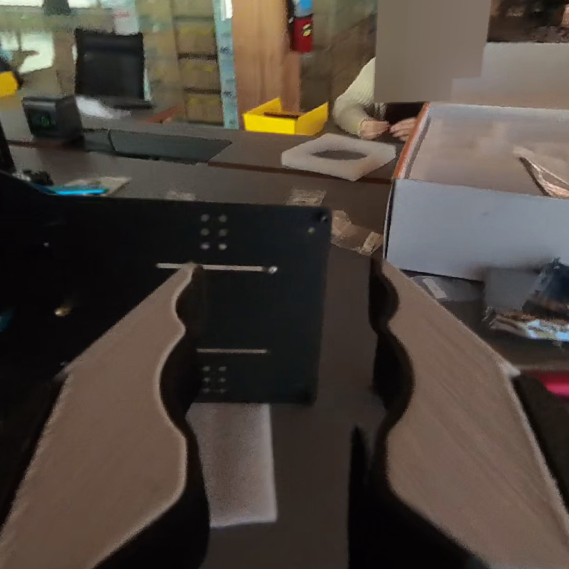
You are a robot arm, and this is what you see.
| measured depth of the foil packet at pixel [539, 315] (cm) | 38.9 |
| the foil packet at pixel [539, 315] to the spot at [176, 361] dist (cm) | 36.2 |
| the black plate at pixel [78, 288] camera range (cm) | 30.3 |
| camera-nearest of the spot at [553, 198] and the spot at [274, 24] | spot at [553, 198] |
| closer to viewer the spot at [476, 413] vs the spot at [67, 92] | spot at [476, 413] |
| 3D dist the spot at [274, 24] to the black plate at pixel [78, 288] (cm) | 269.4 |
| the spot at [176, 361] observed depth (cm) | 9.8 |
| the spot at [503, 454] vs the spot at [138, 322] nearer camera | spot at [503, 454] |
